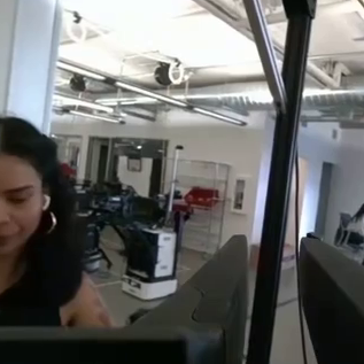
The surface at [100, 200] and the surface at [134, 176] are 2.2 feet apart.
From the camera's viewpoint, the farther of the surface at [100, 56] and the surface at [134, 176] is the surface at [134, 176].
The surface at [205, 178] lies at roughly 17.3 feet from the camera.
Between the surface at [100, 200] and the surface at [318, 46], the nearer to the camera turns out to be the surface at [318, 46].
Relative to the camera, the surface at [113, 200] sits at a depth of 16.2 feet.
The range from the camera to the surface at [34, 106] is 5.5 feet.
